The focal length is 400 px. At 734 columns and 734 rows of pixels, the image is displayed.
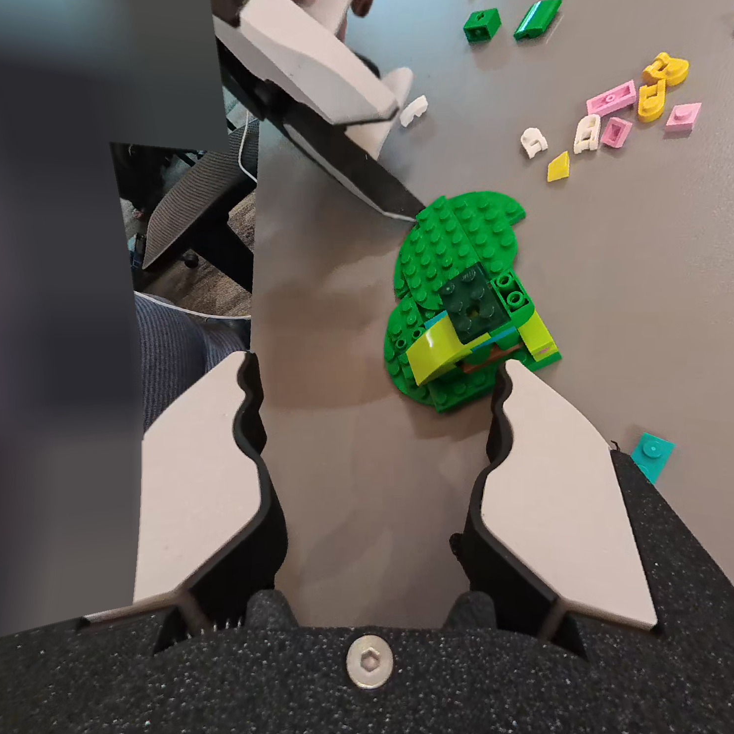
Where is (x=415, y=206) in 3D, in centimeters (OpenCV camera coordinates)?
(2.3, -7.6, 19.7)

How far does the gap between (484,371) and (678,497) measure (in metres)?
0.068

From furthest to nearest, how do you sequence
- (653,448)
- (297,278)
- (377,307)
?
(297,278), (377,307), (653,448)

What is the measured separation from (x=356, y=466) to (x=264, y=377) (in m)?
0.089

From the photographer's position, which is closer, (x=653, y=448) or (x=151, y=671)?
(x=151, y=671)

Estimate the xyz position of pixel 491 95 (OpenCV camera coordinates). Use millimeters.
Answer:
(62, -135, 206)

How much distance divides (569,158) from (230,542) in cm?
18.1

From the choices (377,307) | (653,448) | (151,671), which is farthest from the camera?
(377,307)

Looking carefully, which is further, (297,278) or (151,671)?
(297,278)

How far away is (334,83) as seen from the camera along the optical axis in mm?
129

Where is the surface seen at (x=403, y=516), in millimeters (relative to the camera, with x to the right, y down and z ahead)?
(15, 59, 153)

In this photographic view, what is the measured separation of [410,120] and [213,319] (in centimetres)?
30.1

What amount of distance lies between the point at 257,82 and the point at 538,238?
150 mm

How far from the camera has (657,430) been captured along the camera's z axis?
117mm

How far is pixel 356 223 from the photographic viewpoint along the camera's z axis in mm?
233

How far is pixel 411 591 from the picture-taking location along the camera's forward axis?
141 mm

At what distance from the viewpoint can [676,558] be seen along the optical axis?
63mm

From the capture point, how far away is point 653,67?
155 mm

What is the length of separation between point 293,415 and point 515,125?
17.5 cm

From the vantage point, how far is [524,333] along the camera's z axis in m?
0.137

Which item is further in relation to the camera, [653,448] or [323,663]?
[653,448]

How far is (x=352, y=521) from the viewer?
0.165 m

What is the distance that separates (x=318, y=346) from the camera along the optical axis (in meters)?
0.215
